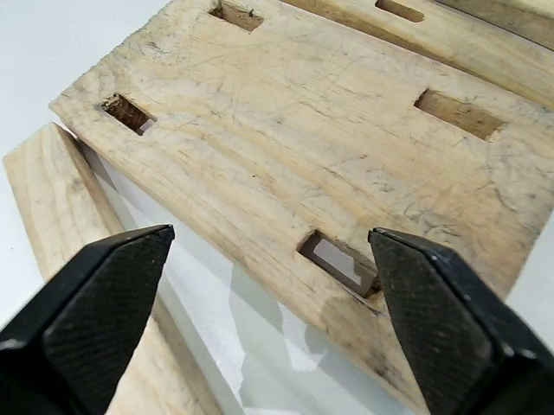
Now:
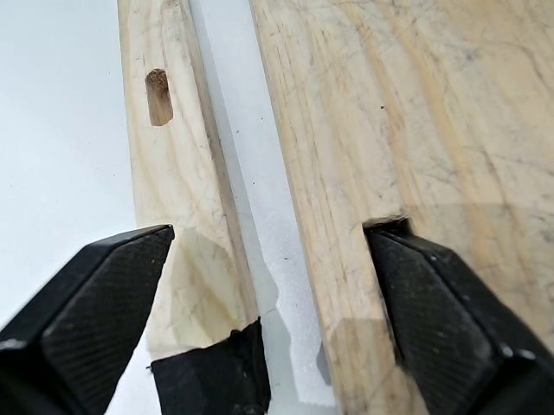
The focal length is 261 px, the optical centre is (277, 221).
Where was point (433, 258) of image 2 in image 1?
on the gripper
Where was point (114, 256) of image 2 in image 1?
on the gripper
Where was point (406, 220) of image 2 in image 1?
moved
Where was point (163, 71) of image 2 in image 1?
hidden
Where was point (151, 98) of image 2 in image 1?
hidden
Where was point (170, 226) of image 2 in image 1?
on the gripper
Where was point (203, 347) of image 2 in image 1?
out of view
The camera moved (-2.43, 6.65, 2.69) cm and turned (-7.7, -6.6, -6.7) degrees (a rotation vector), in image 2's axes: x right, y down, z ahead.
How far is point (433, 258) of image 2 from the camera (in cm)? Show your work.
Match in image 1: it moves with the camera, so can't triangulate
Estimated depth ≈ 6.4 cm
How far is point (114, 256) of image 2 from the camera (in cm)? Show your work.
Match in image 1: it moves with the camera, so can't triangulate
Estimated depth ≈ 6.6 cm
